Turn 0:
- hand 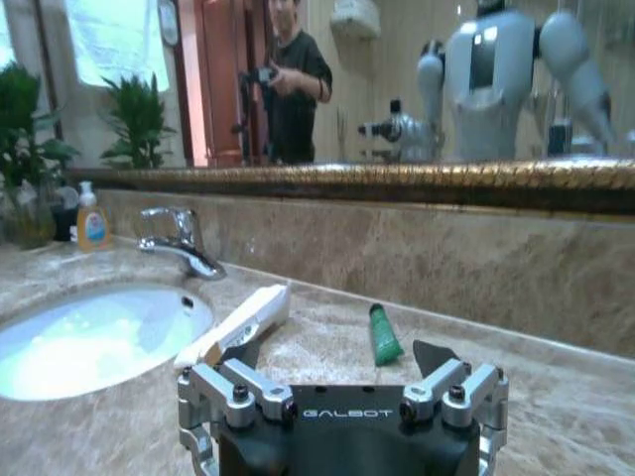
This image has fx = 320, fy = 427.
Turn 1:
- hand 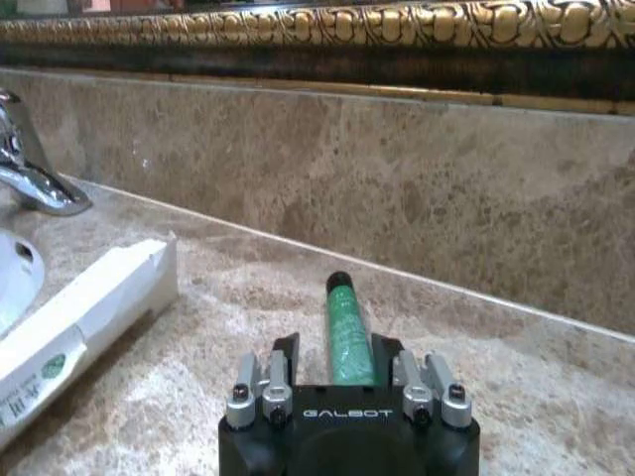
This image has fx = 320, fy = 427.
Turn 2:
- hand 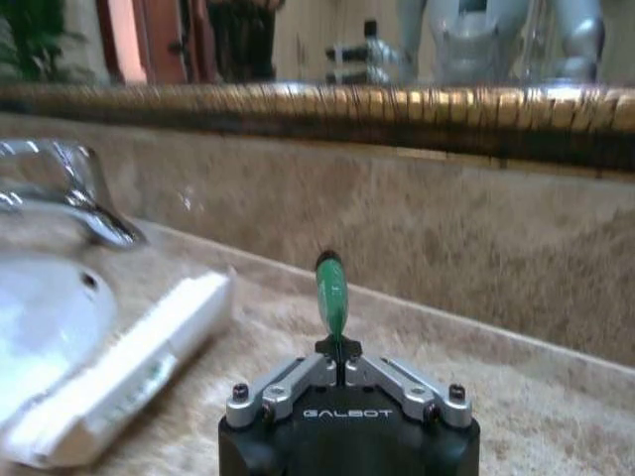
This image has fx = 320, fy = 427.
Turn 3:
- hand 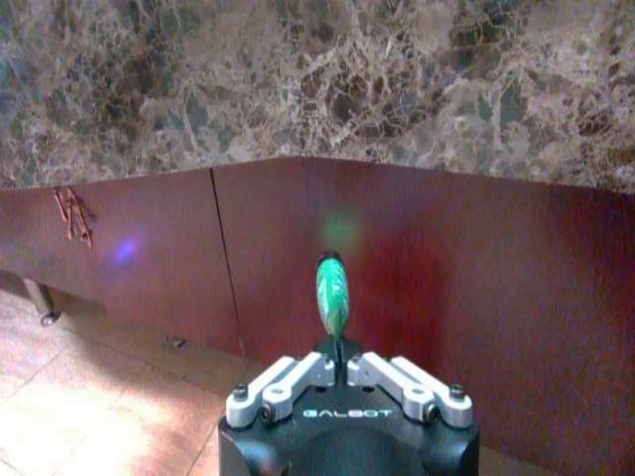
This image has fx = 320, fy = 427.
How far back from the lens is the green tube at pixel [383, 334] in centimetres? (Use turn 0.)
42.6

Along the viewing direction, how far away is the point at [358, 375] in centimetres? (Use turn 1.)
19.9

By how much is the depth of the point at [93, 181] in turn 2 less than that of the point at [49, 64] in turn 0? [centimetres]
79.5

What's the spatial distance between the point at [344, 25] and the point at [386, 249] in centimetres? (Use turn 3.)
24.0

